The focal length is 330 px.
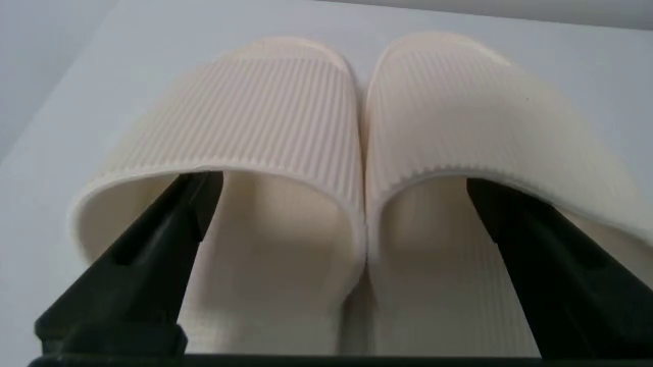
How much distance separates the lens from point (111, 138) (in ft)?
0.66

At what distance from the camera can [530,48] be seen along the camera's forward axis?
0.24m

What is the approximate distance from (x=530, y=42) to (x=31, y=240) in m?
0.34

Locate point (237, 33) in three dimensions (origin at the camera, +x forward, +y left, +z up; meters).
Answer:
(0.250, 0.065, 0.111)

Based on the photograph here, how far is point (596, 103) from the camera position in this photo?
0.729ft

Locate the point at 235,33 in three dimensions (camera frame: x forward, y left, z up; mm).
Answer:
(250, 67, 111)

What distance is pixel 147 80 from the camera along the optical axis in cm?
22.6

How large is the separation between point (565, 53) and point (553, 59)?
0.01 metres

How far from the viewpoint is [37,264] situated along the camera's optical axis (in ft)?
0.56

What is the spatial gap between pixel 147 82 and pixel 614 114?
1.013 ft

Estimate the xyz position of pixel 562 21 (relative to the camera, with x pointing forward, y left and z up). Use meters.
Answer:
(0.249, -0.176, 0.119)

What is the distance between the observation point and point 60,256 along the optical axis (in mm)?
172

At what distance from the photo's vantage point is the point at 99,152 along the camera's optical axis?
7.75 inches

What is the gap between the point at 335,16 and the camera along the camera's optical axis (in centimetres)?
25.5

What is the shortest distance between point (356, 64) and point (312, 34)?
0.151 ft

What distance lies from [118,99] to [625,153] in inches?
12.49

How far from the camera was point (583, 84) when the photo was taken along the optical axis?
22.9 centimetres

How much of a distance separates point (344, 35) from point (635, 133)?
0.20 m
